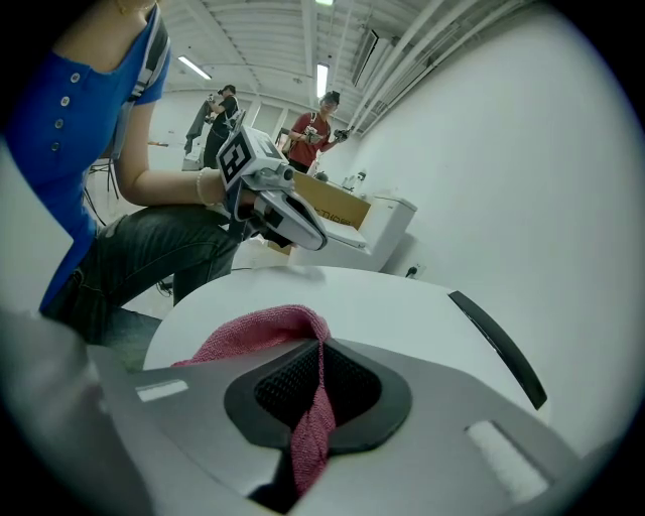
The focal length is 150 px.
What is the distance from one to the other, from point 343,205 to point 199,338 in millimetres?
1171

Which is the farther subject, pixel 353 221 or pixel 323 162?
pixel 323 162

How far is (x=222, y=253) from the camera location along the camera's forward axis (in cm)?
28.1

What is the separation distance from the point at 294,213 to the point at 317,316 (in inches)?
5.16

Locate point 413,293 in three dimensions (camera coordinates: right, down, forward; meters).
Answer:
(0.178, 0.065, 0.267)

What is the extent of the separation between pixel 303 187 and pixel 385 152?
4.803 ft

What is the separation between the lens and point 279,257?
1.149 meters

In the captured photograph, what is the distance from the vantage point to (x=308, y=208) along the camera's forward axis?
0.731 feet

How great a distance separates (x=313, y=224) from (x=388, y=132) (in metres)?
2.655

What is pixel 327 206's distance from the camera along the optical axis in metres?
1.127

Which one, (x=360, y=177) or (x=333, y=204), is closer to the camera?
(x=333, y=204)

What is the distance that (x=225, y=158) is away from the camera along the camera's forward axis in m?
0.166

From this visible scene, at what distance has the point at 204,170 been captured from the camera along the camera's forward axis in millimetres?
194

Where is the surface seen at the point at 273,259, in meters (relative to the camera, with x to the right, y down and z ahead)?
(-0.359, -0.006, 1.095)

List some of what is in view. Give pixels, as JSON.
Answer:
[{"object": "pink cloth", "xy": [252, 337]}, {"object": "black hinge strip", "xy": [500, 348]}]

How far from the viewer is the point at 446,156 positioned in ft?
2.184

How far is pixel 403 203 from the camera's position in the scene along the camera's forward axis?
0.689 meters

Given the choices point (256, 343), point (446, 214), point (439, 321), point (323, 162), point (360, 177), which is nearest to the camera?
point (256, 343)
